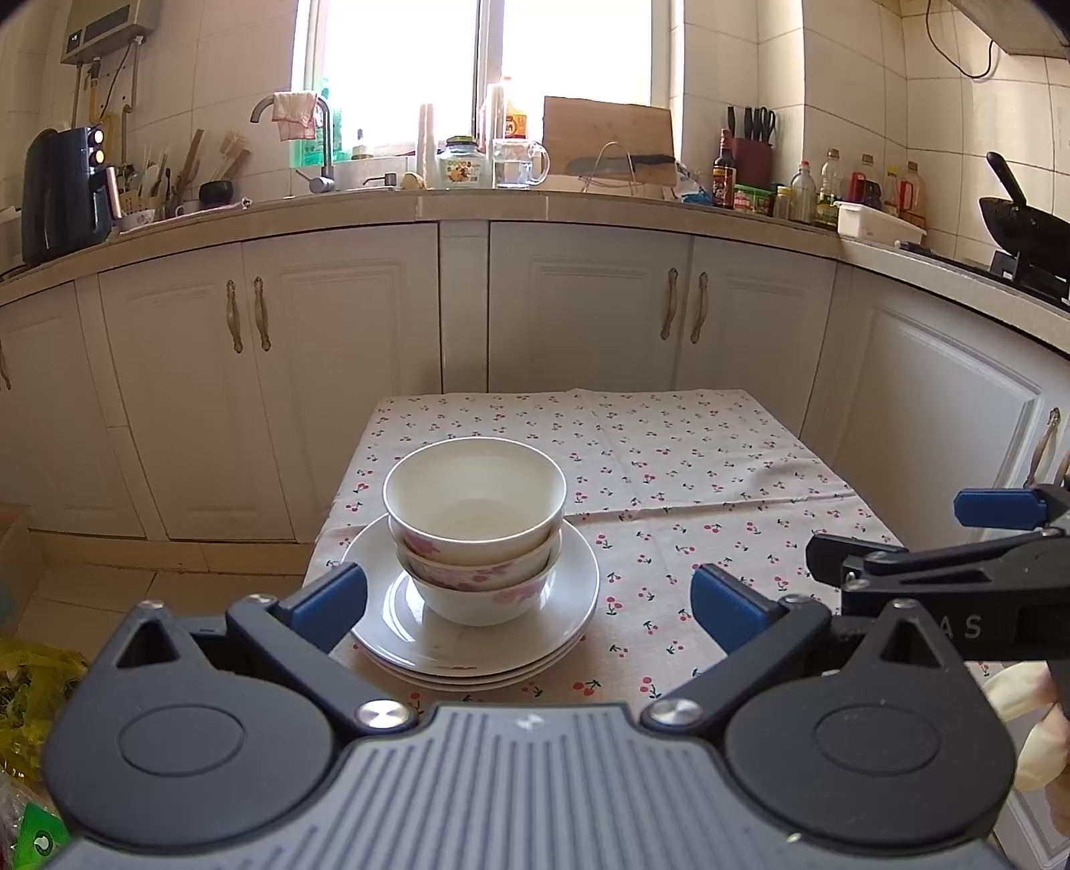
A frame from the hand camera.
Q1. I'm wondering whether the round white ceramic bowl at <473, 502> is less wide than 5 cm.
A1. no

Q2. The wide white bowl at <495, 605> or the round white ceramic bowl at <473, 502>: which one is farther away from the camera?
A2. the round white ceramic bowl

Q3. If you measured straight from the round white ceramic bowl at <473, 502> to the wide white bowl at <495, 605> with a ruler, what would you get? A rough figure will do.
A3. 8 cm

